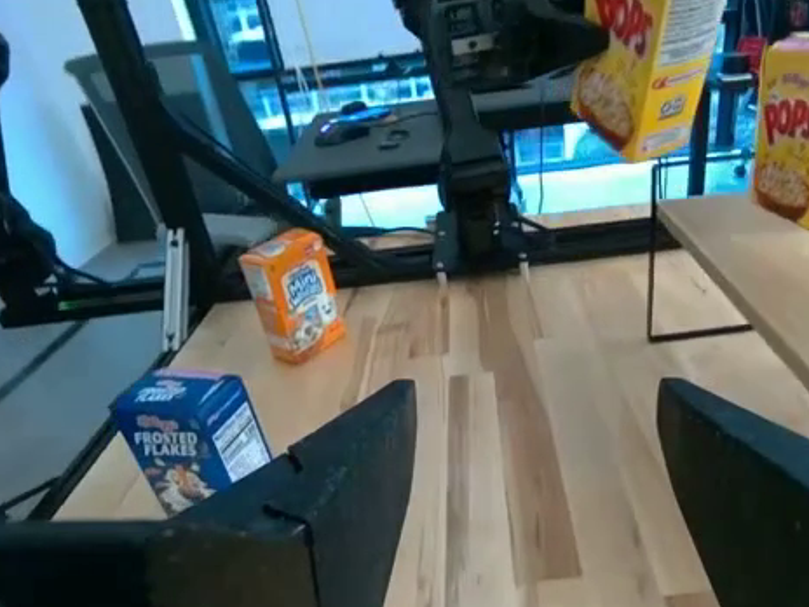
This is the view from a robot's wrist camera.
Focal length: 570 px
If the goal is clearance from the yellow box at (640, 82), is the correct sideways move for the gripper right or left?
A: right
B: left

B

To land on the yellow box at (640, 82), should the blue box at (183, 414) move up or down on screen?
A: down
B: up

B

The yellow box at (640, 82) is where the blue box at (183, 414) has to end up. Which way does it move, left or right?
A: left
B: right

B

